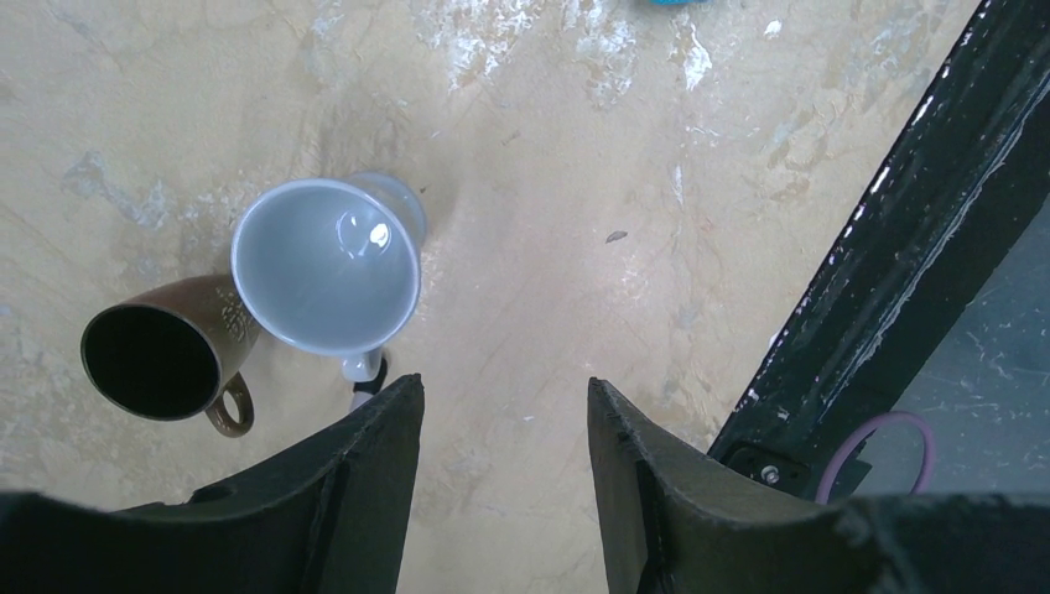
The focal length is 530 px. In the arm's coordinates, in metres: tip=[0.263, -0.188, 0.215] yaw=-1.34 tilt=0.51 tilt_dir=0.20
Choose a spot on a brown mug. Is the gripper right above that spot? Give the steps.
Brown mug: pixel (161, 359)
Spot straight below the gripper: (512, 235)
Offset right in the image: about -0.201 m
Offset up in the image: about -0.062 m
Image right, in the arm's axes = (cos(yaw), sin(yaw)) = (cos(-1.34), sin(-1.34)) = (0.229, -0.973)
Image up, in the arm's axes = (-sin(yaw), cos(yaw)) = (0.973, 0.229)
Move = offset right * image right + offset up * image up = -0.201 * (0.229, -0.973) + (-0.062) * (0.973, 0.229) = (-0.106, 0.181) m
Target = tip + move = (0.263, -0.188) + (-0.106, 0.181) = (0.157, -0.007) m
Length of the move = sqrt((-0.106)^2 + 0.181^2) = 0.210 m
Lined up (within 0.02 m)? 0.210 >= 0.02, so no
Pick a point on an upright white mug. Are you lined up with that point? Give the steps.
Upright white mug: pixel (328, 266)
Spot straight below the gripper: (512, 235)
Offset right in the image: about -0.104 m
Offset up in the image: about -0.010 m
Image right, in the arm's axes = (cos(yaw), sin(yaw)) = (cos(-1.34), sin(-1.34)) = (0.229, -0.973)
Image up, in the arm's axes = (-sin(yaw), cos(yaw)) = (0.973, 0.229)
Move = offset right * image right + offset up * image up = -0.104 * (0.229, -0.973) + (-0.010) * (0.973, 0.229) = (-0.034, 0.099) m
Target = tip + move = (0.263, -0.188) + (-0.034, 0.099) = (0.229, -0.089) m
Length of the move = sqrt((-0.034)^2 + 0.099^2) = 0.105 m
Lined up (within 0.02 m)? 0.105 >= 0.02, so no
